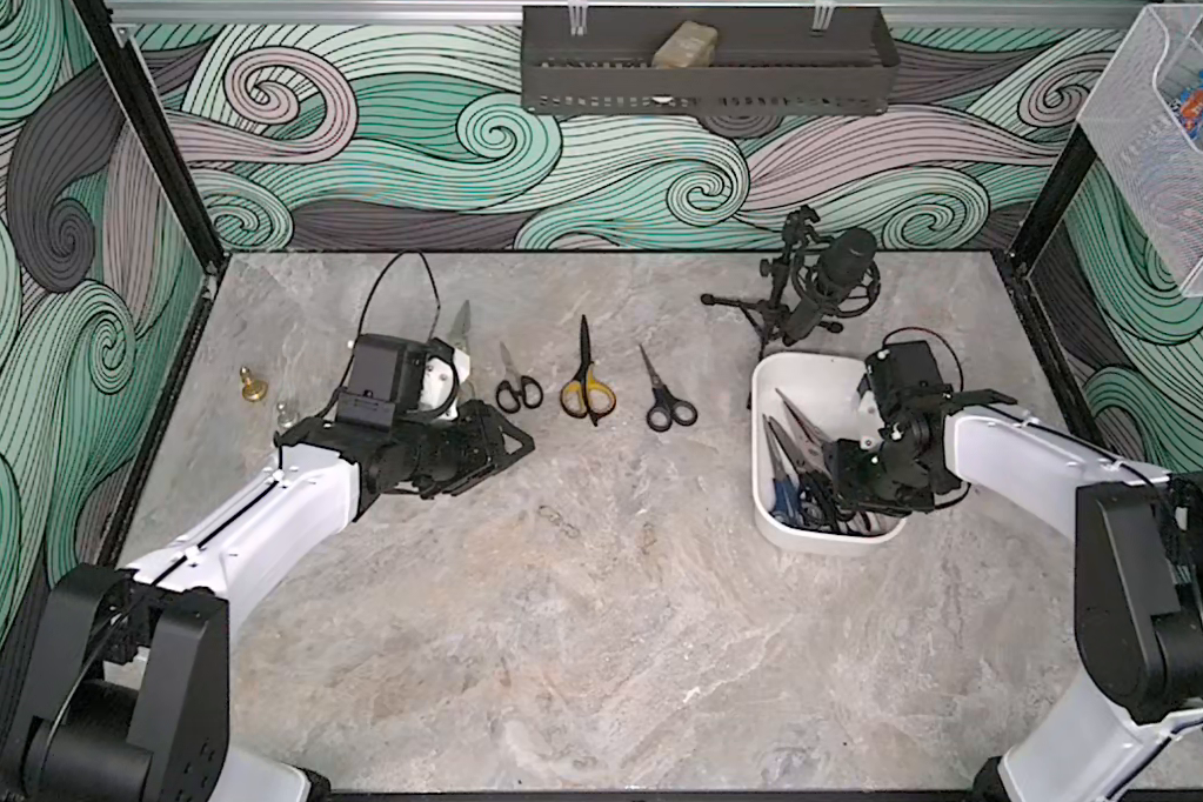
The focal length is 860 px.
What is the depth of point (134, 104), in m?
1.058
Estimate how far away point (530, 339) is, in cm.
113.9
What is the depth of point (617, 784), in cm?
79.6
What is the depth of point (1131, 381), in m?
1.049
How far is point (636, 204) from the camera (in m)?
1.218
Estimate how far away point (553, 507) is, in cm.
97.9
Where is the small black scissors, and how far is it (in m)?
(513, 391), 1.087 m
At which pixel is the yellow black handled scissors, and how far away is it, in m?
(586, 392), 1.070 m
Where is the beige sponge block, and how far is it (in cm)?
(689, 45), 92.7 cm
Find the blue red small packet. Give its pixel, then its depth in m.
(1197, 107), 0.856 m
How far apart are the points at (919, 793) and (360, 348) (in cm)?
66.1
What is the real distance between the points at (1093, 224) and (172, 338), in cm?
124.8
